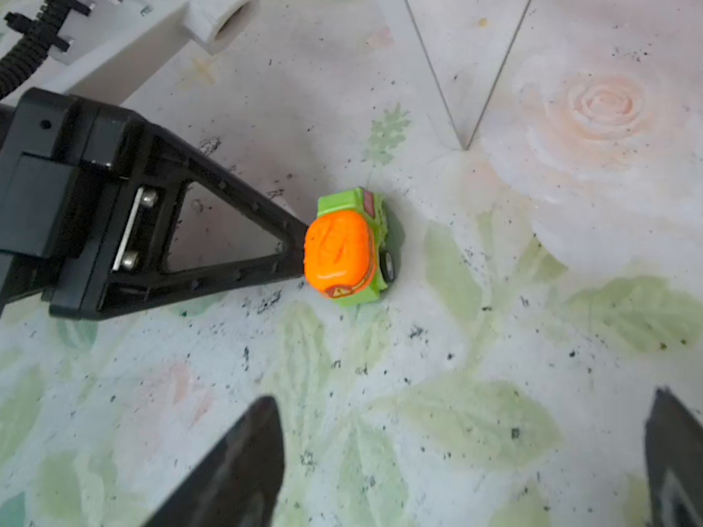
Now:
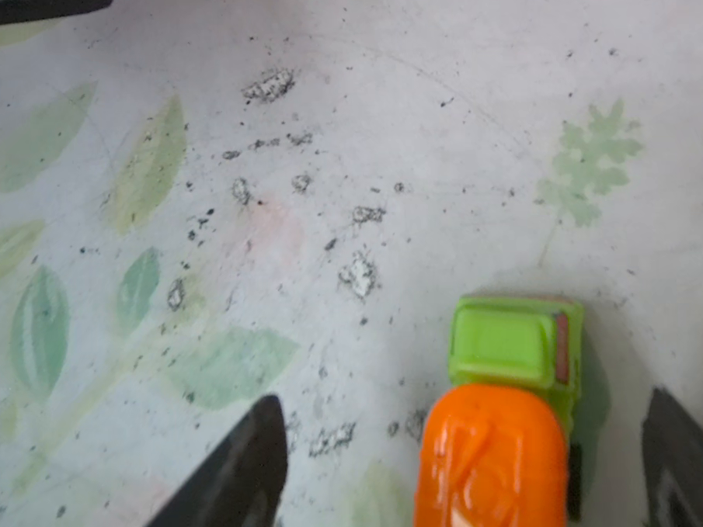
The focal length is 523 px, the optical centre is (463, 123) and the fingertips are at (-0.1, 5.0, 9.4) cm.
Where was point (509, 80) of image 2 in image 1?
[342, 109]
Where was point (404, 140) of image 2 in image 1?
[289, 152]
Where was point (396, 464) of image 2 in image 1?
[303, 298]
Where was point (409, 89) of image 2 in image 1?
[289, 127]
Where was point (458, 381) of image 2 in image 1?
[320, 222]
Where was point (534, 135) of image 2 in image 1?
[357, 131]
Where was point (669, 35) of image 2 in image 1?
[419, 67]
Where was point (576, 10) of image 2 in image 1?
[373, 67]
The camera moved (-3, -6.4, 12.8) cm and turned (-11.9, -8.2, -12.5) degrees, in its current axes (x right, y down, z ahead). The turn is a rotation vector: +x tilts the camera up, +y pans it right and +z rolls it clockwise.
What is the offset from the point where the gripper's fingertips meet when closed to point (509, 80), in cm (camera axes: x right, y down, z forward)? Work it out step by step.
Match in image 1: (342, 109)
Lens distortion: small
Without the rotation = (342, 109) rotated by (11.9, 8.2, 12.5) degrees = (434, -18)
Shift in y = -18 - 80 = -98 px
Pixels from centre = -18 - 123 = -141 px
Depth = (focal length * move down - pixels from centre * move ahead) / shift = (523 * (-6.4) - (-141) * 12.8) / (-98) = (-3347.2 - (-1804.8)) / (-98) = -1542.4 / (-98) = 15.7 cm
Right of the camera = (x - centre x) * depth / focal length = (509 - 463) * 15.7 / 523 = 1.4 cm
Down from the camera = (y - centre y) * depth / focal length = (80 - 123) * 15.7 / 523 = -1.3 cm
From the fingertips = (right, down, depth) - fingertips = (1.4, -1.3, 15.7) - (-0.1, 5.0, 9.4) = (1.5, -6.3, 6.3) cm
Between the fingers? no
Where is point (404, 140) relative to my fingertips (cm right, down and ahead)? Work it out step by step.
Match in image 1: (289, 152)
Lens distortion: small
Without the rotation = (289, 152) rotated by (11.9, 8.2, 12.5) degrees = (376, 15)
Shift in y = 15 - 140 = -125 px
Pixels from centre = 15 - 123 = -108 px
Depth = (focal length * move down - pixels from centre * move ahead) / shift = (523 * (-6.4) - (-108) * 12.8) / (-125) = (-3347.2 - (-1382.4)) / (-125) = -1964.8 / (-125) = 15.7 cm
Right of the camera = (x - centre x) * depth / focal length = (404 - 463) * 15.7 / 523 = -1.8 cm
Down from the camera = (y - centre y) * depth / focal length = (140 - 123) * 15.7 / 523 = 0.5 cm
From the fingertips = (right, down, depth) - fingertips = (-1.8, 0.5, 15.7) - (-0.1, 5.0, 9.4) = (-1.7, -4.5, 6.3) cm
Between the fingers? no
